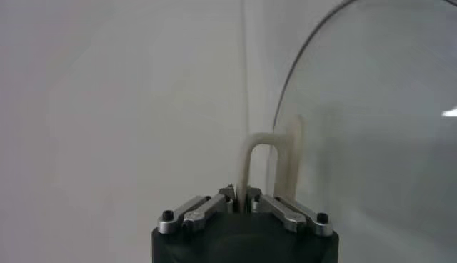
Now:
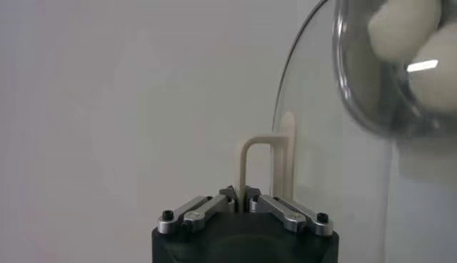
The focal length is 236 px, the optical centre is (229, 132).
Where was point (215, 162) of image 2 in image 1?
[68, 77]
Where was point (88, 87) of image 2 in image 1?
out of view
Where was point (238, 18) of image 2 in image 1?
out of view
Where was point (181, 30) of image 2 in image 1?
out of view
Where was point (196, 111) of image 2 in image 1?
[38, 23]
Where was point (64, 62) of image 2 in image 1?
out of view
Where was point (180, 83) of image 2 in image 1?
out of view
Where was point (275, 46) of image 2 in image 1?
out of view
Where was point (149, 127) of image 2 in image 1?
out of view
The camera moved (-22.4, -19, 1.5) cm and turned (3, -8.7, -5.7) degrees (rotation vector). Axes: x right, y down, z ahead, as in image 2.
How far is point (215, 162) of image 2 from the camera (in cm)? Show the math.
Match in image 1: (68, 77)
Lens distortion: small
With the camera's turn undone = (68, 77) rotated by (-3, 8.7, 5.7) degrees = (122, 81)
Parallax in x = 122 - 215 = -93 px
Pixels from centre = 122 - 229 = -107 px
Depth = (focal length * move right - pixels from centre * move ahead) / parallax = (236 * (-22.4) - (-107) * 1.5) / (-93) = (-5286.4 - (-160.5)) / (-93) = -5125.9 / (-93) = 55.1 cm
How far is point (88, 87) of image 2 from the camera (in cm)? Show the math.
Match in image 1: out of view, so can't triangulate
Depth ~ 56.8 cm
